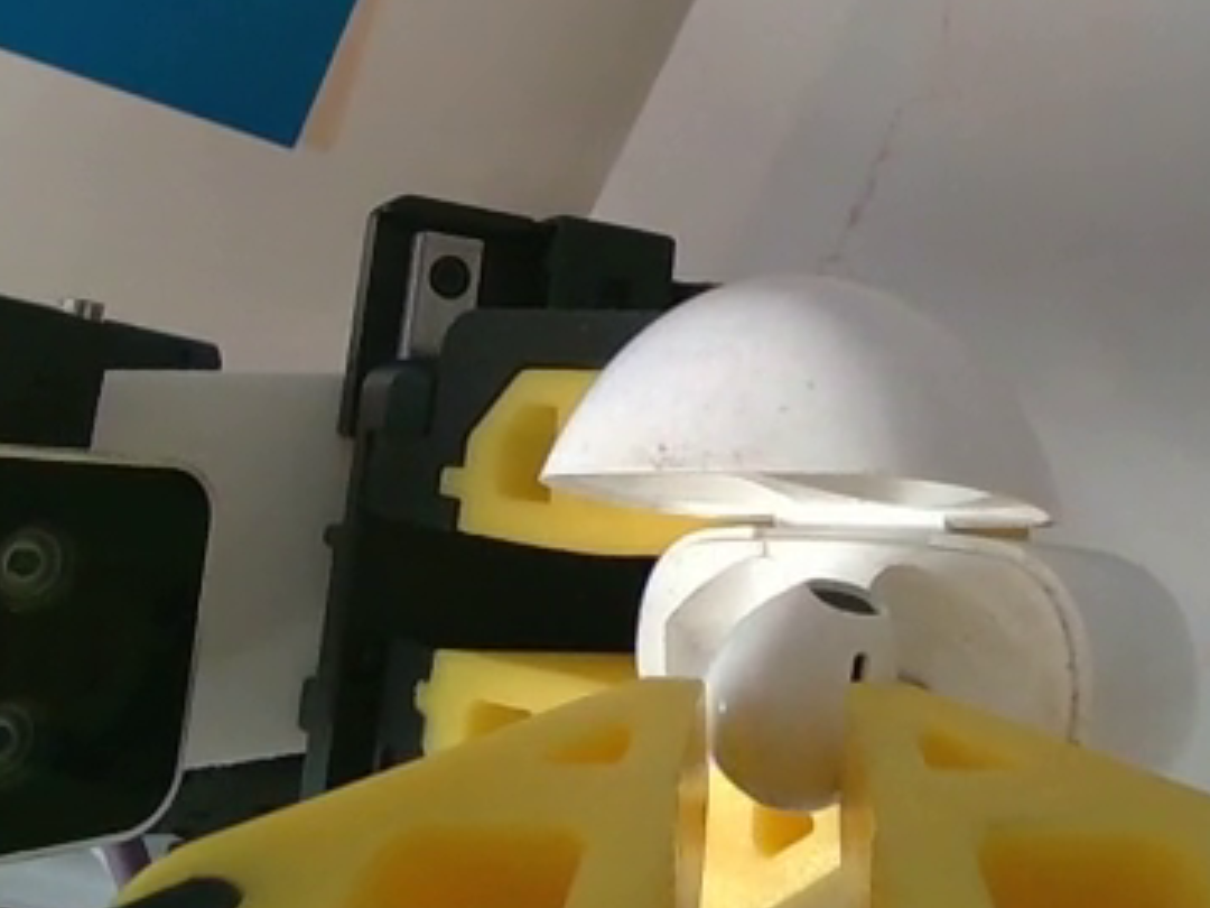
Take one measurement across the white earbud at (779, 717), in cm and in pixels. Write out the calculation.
Real size ≈ 1.6 cm
Endpoints: (744, 791), (844, 586)
Size in the image = √((844 - 744)² + (791 - 586)²) = 228 px
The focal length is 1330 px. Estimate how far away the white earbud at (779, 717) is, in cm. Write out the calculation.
Depth = focal length × real size / size in the image = 1330 × 1.6 / 228 = 9.3 cm
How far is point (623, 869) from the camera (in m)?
0.064
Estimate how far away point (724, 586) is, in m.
0.110
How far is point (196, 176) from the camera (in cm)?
62.9
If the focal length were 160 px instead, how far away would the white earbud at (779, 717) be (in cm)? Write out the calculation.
Depth = focal length × real size / size in the image = 160 × 1.6 / 228 = 1.1 cm
